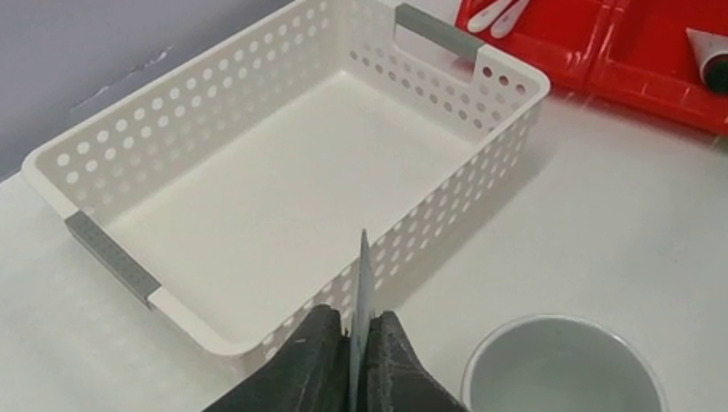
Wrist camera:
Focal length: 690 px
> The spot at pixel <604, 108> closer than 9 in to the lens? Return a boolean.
false
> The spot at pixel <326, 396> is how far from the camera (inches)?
approx. 3.7 in
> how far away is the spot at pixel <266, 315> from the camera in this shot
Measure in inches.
approx. 17.6 in
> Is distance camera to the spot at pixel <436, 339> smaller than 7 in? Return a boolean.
false
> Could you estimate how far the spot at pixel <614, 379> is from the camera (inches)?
approx. 11.3 in
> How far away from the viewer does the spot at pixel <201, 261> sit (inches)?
approx. 18.8 in
